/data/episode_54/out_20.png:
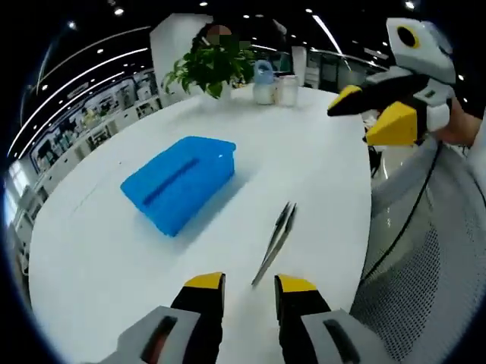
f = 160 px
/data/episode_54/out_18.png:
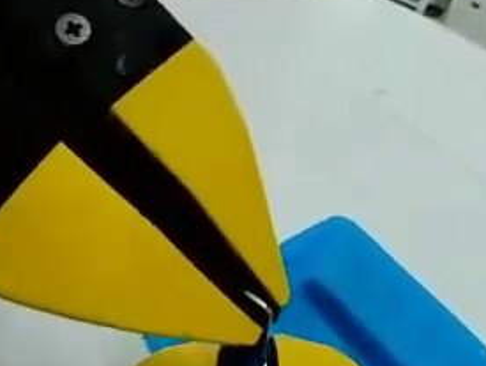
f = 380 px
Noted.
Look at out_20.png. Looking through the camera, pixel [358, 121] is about 0.522 m away.
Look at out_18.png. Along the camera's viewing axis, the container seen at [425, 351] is 0.170 m out.
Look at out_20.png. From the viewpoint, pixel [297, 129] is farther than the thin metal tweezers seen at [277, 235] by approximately 0.221 m.
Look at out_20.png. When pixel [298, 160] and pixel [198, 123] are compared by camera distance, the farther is pixel [198, 123].
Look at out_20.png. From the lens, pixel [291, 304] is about 0.066 m away.
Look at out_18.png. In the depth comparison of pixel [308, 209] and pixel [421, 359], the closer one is pixel [421, 359].
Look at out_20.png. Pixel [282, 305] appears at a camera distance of 0.072 m.
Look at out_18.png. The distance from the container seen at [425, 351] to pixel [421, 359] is 0.007 m.
